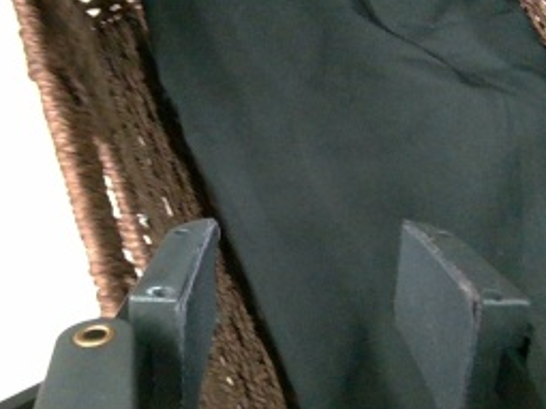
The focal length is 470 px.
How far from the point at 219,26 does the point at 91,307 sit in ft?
0.57

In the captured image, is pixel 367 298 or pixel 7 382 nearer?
pixel 367 298

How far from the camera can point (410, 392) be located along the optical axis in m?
0.17

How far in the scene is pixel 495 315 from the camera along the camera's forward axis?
0.226 feet

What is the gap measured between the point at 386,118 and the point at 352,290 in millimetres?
80

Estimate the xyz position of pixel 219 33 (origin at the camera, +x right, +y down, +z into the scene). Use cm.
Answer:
(-3.1, -9.7, 26.6)

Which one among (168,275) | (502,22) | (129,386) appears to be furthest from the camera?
(502,22)

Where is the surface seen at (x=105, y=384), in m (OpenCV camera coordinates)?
(-0.021, 0.022, 0.056)

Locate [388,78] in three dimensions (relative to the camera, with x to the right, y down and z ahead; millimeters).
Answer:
(55, -60, 226)

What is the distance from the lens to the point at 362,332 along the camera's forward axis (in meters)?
0.19

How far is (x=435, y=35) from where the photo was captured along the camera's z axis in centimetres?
27.2

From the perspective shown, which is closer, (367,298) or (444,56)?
(367,298)

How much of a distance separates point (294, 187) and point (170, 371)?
15.8 cm

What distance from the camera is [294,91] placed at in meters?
0.24

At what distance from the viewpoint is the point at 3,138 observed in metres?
0.30

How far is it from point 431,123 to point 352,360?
0.362ft

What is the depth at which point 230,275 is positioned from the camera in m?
0.25

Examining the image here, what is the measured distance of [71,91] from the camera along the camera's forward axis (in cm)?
18.0

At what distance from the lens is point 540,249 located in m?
0.21

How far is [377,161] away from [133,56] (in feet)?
0.62

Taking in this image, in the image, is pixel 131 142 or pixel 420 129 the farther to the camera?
pixel 131 142

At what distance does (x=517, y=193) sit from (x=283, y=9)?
0.15 meters

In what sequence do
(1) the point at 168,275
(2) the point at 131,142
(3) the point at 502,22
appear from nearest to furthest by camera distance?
(1) the point at 168,275, (2) the point at 131,142, (3) the point at 502,22
